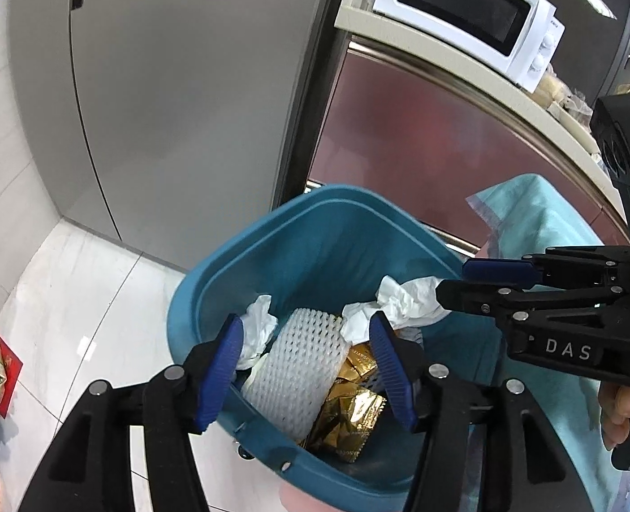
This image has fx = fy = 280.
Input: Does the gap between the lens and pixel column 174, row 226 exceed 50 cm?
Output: yes
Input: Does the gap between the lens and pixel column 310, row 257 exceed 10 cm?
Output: yes
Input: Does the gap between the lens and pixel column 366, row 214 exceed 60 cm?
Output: no
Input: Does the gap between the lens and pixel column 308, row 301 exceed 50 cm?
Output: no
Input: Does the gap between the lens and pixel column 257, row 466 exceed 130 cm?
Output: no
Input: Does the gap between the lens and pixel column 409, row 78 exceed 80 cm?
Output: no
